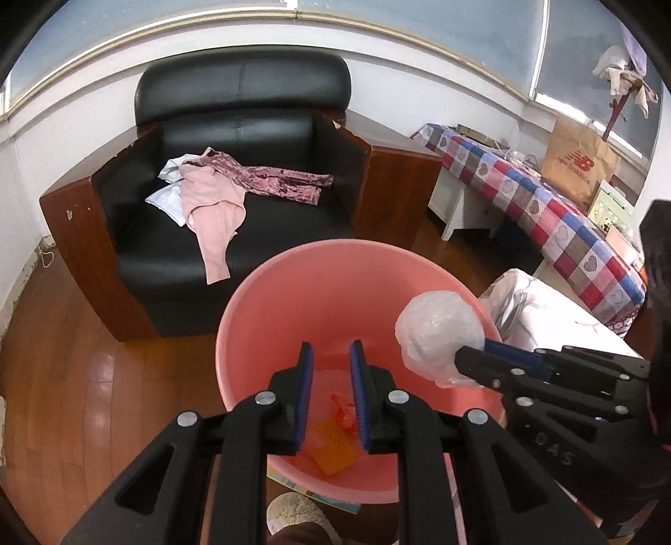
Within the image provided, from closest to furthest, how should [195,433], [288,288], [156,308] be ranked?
[195,433]
[288,288]
[156,308]

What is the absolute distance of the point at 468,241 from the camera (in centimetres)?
129.2

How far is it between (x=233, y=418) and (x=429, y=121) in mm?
1513

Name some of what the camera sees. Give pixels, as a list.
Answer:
- wood floor [63, 377]

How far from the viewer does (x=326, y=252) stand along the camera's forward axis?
0.248m

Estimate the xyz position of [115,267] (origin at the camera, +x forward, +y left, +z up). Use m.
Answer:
(0.423, 0.488, 0.039)

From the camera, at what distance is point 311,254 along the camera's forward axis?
0.791ft

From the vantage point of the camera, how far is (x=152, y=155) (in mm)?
558

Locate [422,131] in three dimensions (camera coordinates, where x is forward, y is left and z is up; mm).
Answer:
(1135, -466, 809)

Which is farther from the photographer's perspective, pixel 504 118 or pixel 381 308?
pixel 504 118

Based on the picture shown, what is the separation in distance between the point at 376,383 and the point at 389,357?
24.7 centimetres

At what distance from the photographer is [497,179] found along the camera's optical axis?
825mm

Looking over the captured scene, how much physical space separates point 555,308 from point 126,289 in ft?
2.759

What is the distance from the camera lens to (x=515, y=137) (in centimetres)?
129.6

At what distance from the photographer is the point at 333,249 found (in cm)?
24.9

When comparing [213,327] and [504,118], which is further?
[504,118]

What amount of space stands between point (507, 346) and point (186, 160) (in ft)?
2.842

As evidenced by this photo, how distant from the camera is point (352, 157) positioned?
51.6 centimetres
